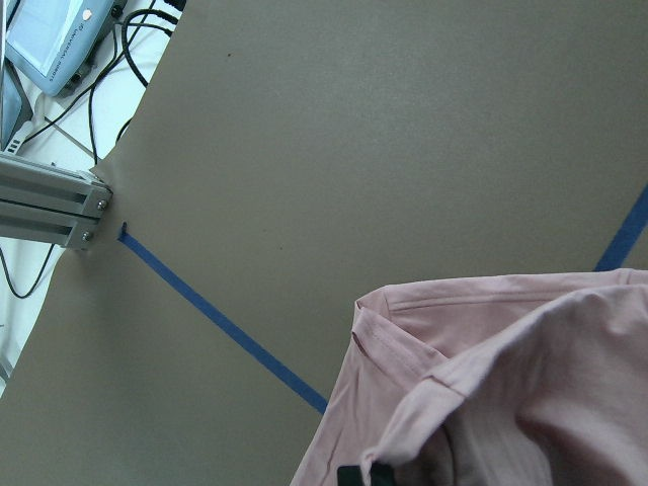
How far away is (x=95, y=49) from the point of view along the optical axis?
2.139 ft

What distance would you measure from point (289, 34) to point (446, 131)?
0.517ft

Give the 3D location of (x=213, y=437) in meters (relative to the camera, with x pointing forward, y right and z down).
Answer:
(0.351, -0.084, 0.147)

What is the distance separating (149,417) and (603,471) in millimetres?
322

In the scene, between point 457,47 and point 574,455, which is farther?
point 457,47

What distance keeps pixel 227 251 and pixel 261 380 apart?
0.335ft

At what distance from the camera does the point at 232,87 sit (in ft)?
1.279

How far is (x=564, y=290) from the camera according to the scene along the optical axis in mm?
256

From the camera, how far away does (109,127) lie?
0.624m

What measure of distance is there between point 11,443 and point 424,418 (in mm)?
460

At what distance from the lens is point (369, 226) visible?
31.6 centimetres

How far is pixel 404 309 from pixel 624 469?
13.5 cm

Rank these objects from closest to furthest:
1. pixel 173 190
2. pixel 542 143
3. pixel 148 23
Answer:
pixel 542 143 → pixel 173 190 → pixel 148 23

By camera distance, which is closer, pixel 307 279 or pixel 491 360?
pixel 491 360

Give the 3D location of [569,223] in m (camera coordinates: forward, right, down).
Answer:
(0.260, 0.136, -0.010)

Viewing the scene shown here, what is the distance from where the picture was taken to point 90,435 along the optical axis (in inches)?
16.20

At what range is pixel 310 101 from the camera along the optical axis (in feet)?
1.155

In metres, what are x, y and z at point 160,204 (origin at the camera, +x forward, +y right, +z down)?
(0.409, -0.144, -0.033)

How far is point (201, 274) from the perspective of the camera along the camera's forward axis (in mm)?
377

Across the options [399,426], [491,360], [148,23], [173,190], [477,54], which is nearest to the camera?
[399,426]

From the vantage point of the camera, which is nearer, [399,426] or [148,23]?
[399,426]

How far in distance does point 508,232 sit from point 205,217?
234 millimetres

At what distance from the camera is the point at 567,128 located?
267 millimetres
